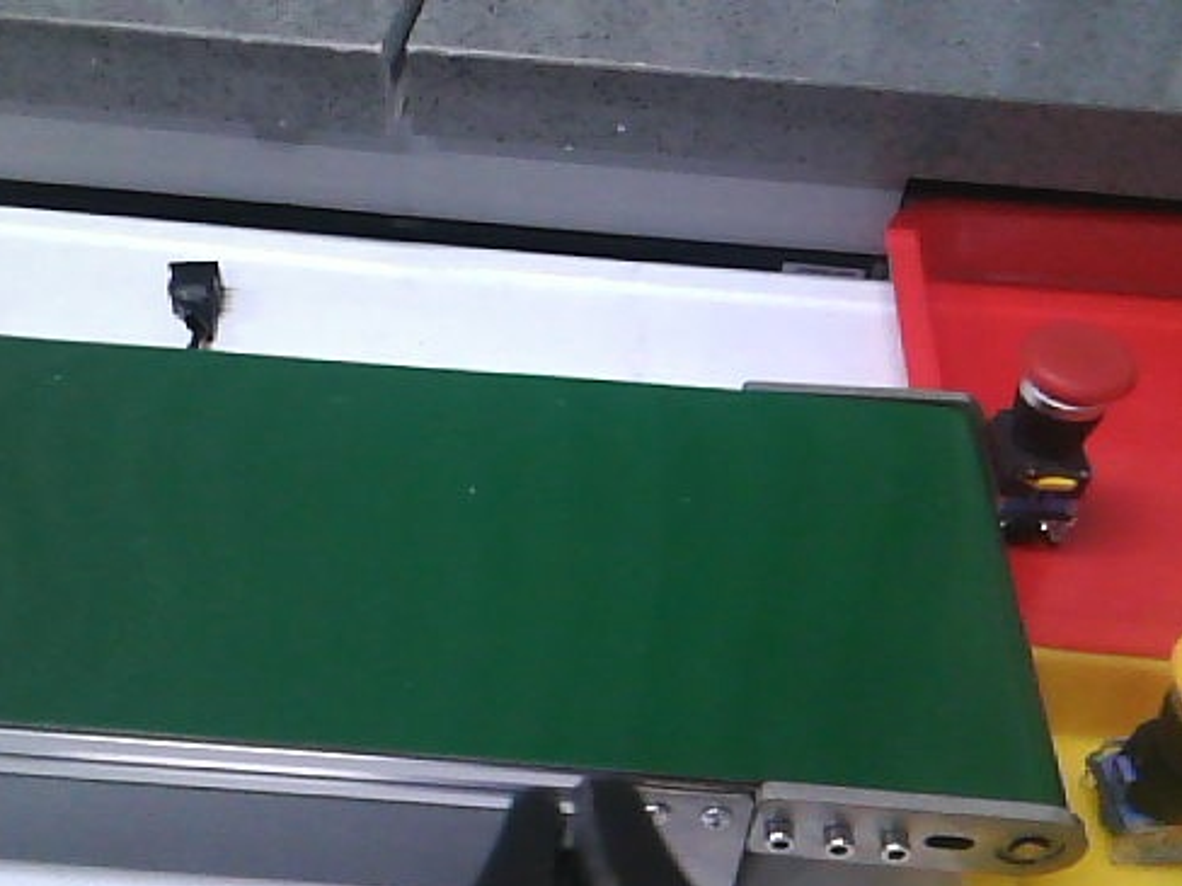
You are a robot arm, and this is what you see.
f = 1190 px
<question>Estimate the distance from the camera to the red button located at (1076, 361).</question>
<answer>15.5 inches</answer>
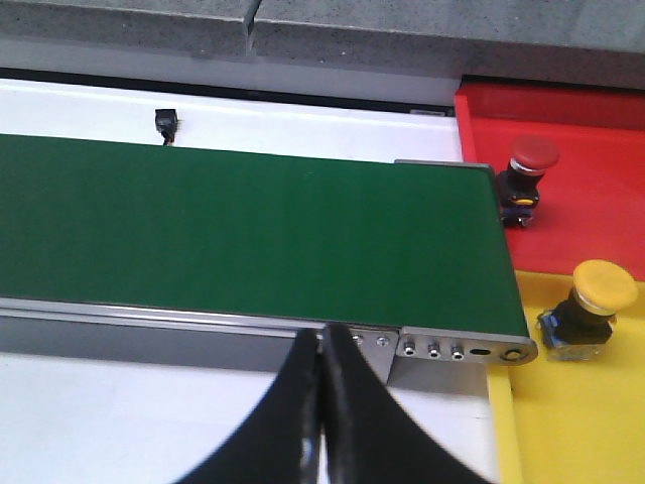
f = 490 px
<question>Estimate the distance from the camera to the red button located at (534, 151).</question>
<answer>15.5 inches</answer>
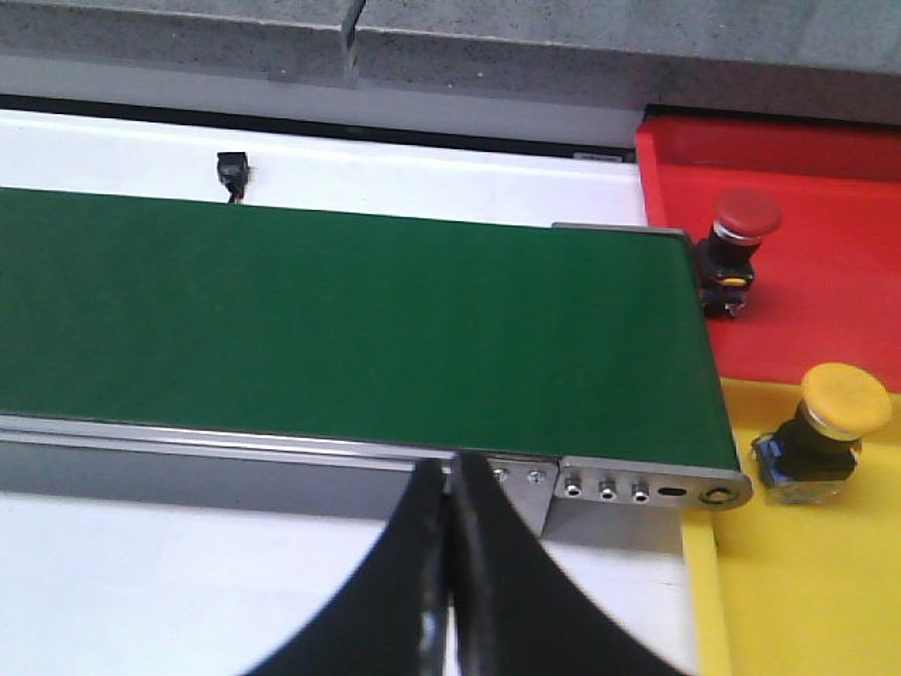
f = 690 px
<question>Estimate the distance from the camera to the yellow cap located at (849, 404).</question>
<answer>12.1 inches</answer>
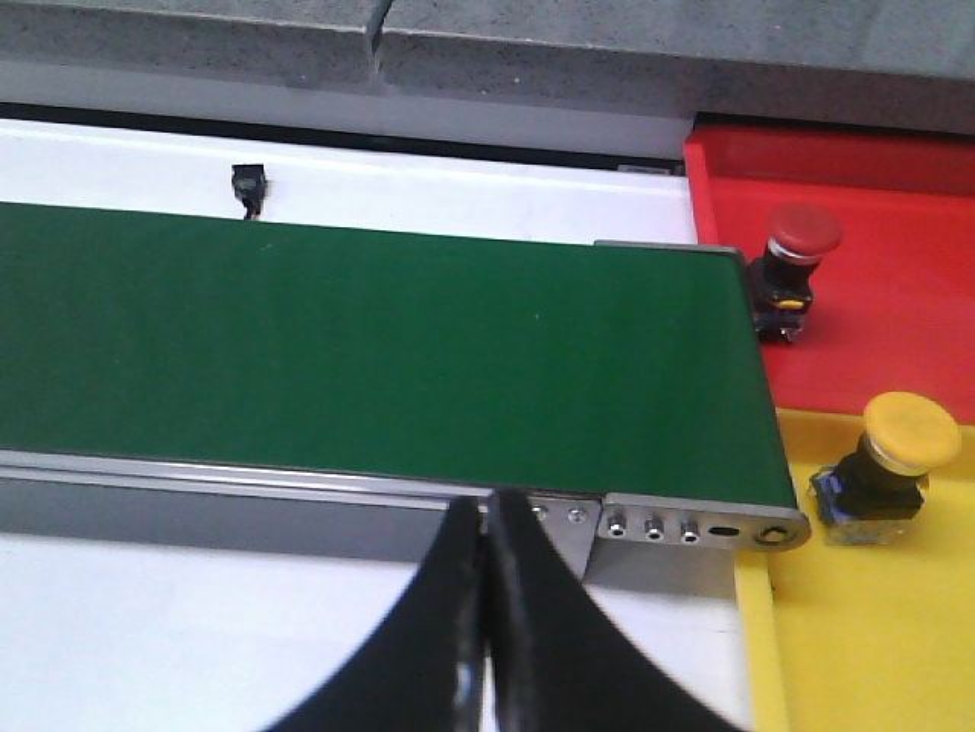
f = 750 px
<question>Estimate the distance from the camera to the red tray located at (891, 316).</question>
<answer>18.1 inches</answer>
